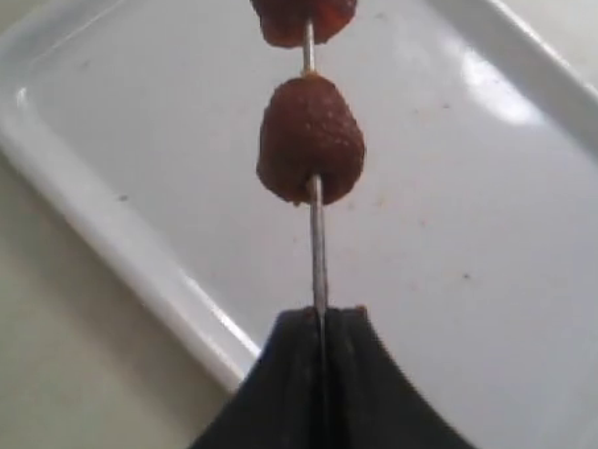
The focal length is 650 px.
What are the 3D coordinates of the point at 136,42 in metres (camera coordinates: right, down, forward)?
(-0.065, -0.073, 0.259)

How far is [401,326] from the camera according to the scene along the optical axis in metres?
0.246

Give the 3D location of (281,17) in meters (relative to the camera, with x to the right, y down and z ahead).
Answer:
(-0.004, -0.043, 0.132)

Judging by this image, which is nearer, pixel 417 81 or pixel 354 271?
pixel 354 271

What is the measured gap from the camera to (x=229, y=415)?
0.275 feet

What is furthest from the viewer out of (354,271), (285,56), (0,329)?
(285,56)

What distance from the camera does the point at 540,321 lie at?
0.845ft

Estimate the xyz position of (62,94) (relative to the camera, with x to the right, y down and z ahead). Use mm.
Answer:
(-90, -50, 248)

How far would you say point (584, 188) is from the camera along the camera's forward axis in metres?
0.279

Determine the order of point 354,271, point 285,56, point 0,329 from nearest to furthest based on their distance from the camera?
point 0,329 → point 354,271 → point 285,56

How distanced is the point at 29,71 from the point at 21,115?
19 mm

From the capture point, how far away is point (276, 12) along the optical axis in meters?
0.132

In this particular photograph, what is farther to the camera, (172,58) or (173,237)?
(172,58)

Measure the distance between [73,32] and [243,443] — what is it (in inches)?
8.65

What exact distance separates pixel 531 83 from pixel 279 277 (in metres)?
0.146

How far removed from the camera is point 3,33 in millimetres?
243

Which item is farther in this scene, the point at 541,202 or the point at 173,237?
the point at 541,202

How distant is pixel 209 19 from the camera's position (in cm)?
26.8

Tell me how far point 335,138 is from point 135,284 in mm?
136

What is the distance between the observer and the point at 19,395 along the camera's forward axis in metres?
0.218

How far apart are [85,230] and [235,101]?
77 mm

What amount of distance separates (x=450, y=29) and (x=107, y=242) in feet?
0.576

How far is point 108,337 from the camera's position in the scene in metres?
0.228
